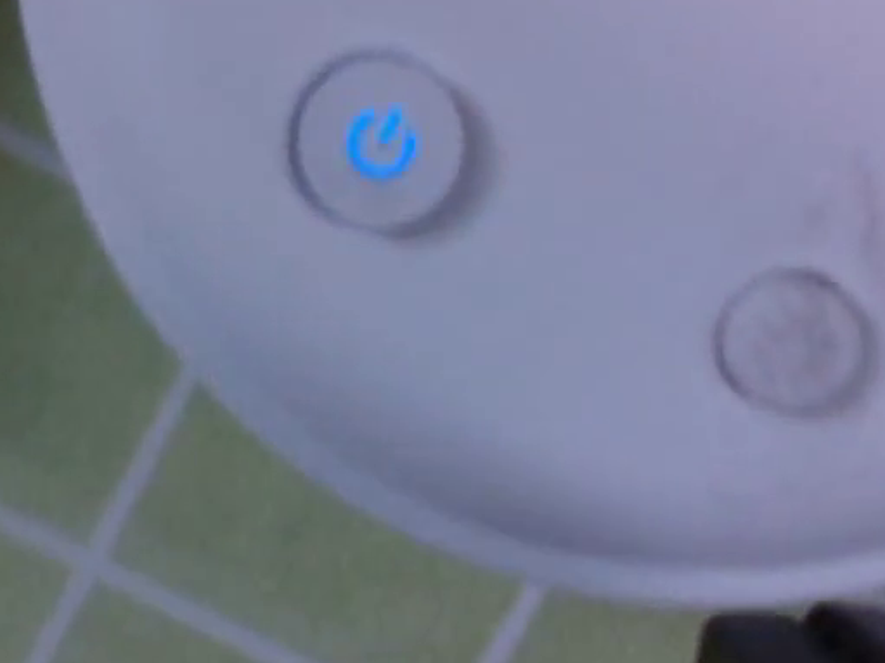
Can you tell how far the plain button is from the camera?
5.9 inches

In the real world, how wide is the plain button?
0.6 inches

